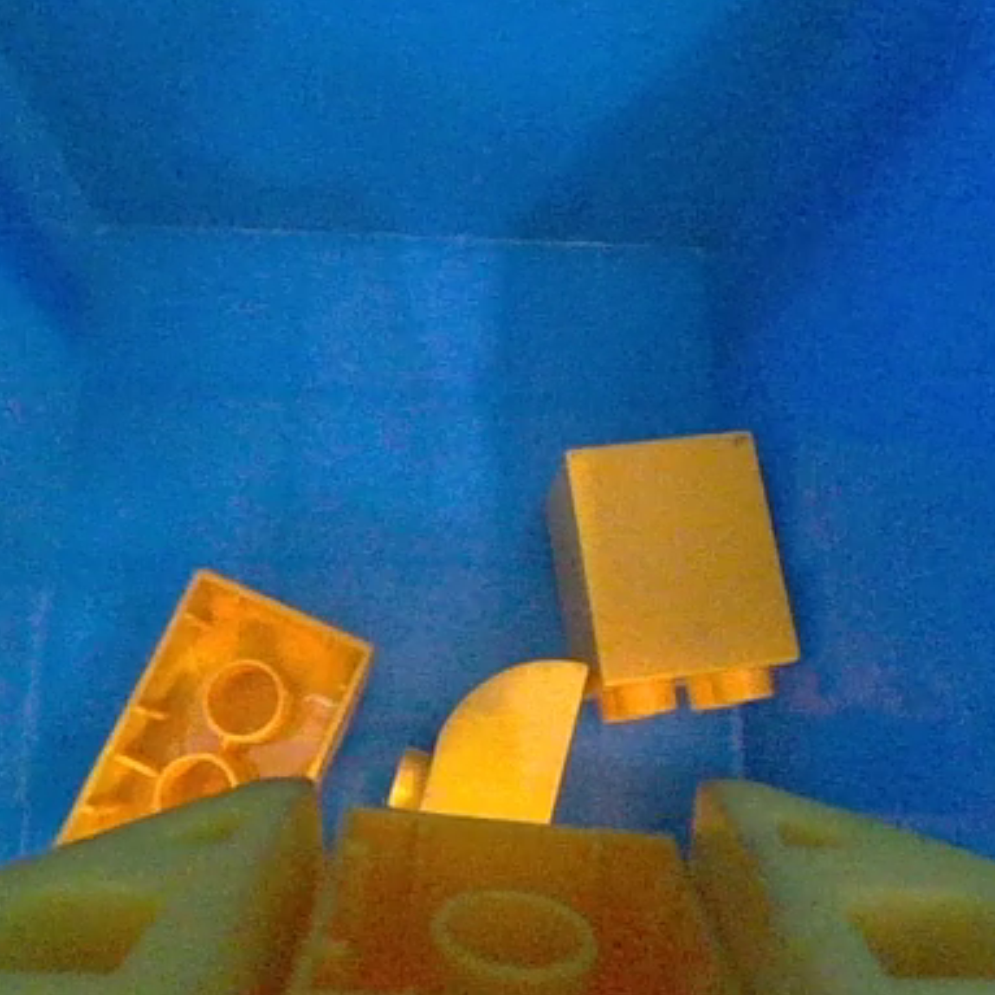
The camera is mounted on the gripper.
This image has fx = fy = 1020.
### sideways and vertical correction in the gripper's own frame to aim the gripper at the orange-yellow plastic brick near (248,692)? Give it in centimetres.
The gripper should go 4.1 cm to the left and 3.5 cm down.

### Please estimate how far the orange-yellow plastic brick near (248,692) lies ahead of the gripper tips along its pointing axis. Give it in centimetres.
6.1 cm along the approach axis.

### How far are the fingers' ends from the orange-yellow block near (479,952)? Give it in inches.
Something like 0.5 in.

